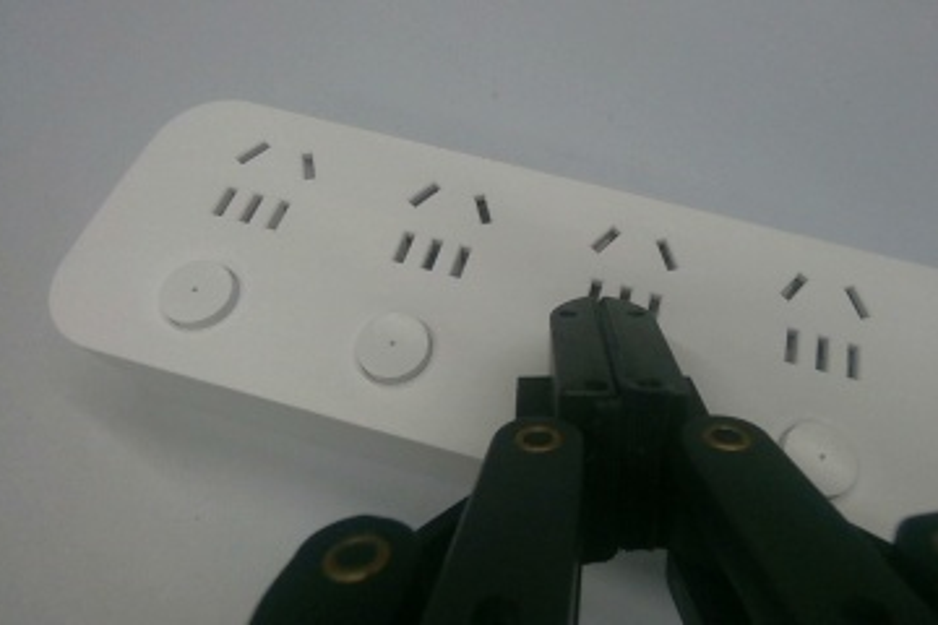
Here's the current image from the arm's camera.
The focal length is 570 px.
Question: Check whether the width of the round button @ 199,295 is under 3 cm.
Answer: Yes

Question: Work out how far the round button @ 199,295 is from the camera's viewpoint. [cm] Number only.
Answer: 11.1

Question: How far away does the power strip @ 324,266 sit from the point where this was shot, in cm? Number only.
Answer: 11.7

